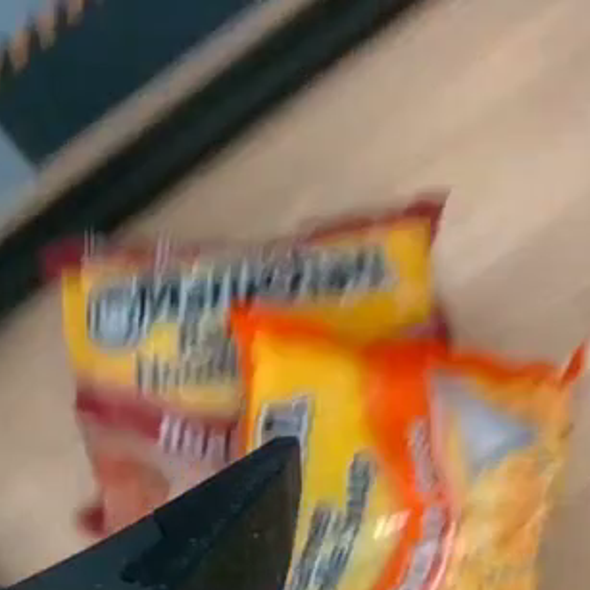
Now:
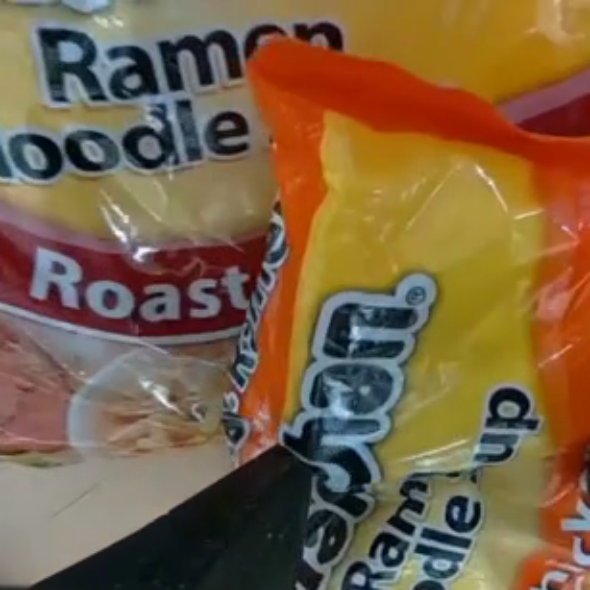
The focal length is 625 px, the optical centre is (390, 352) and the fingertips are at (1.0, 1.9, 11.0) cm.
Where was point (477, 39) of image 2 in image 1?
[356, 310]
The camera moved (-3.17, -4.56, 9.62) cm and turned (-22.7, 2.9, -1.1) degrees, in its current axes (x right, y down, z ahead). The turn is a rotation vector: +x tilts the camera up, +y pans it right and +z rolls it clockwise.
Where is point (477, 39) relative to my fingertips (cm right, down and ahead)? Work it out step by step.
Match in image 1: (356, 310)
Lens distortion: small
Without the rotation = (356, 310) rotated by (22.7, -2.9, 1.1) degrees = (321, 38)
Parallax in x = 321 - 477 = -156 px
Pixels from centre = 321 - 390 = -69 px
Depth = (focal length * move right - pixels from centre * move ahead) / parallax = (625 * (-3.17) - (-69) * 9.62) / (-156) = (-1981.25 - (-663.78)) / (-156) = -1317.47 / (-156) = 8.4 cm
Right of the camera = (x - centre x) * depth / focal length = (477 - 390) * 8.4 / 625 = 1.2 cm
Down from the camera = (y - centre y) * depth / focal length = (39 - 352) * 8.4 / 625 = -4.2 cm
From the fingertips = (right, down, depth) - fingertips = (1.2, -4.2, 8.4) - (1.0, 1.9, 11.0) = (0.2, -6.1, -2.6) cm
If I closed now, would that point be between the fingertips? no
